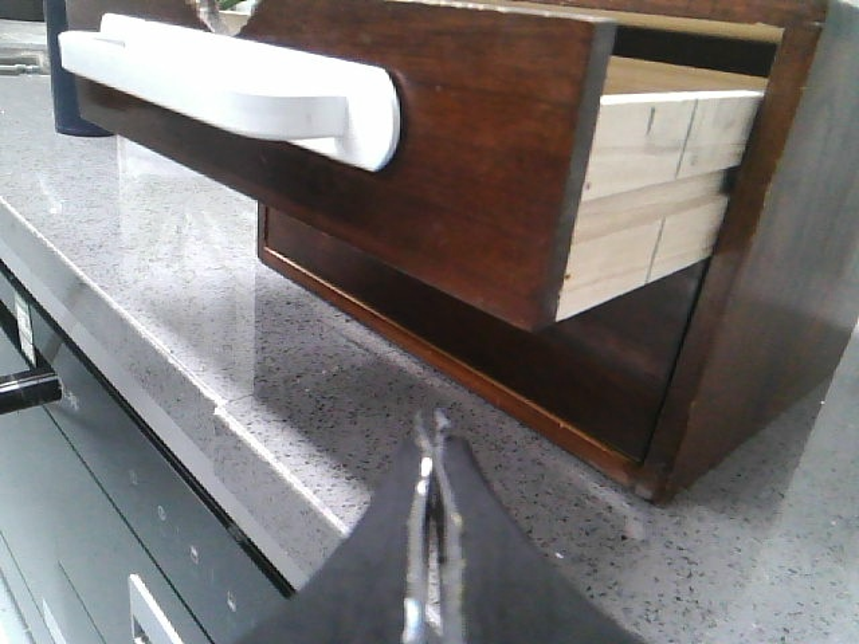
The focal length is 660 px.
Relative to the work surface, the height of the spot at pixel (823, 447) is 0.0 centimetres.
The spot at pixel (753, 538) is 0.0 centimetres above the work surface.
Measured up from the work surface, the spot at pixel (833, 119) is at 16.9 centimetres.
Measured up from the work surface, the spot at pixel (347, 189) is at 13.0 centimetres.
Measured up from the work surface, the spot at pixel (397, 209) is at 13.0 centimetres.
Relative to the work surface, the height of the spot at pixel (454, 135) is 15.6 centimetres.
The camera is 18.4 centimetres above the work surface.
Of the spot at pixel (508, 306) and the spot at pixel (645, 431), the spot at pixel (645, 431) is lower.
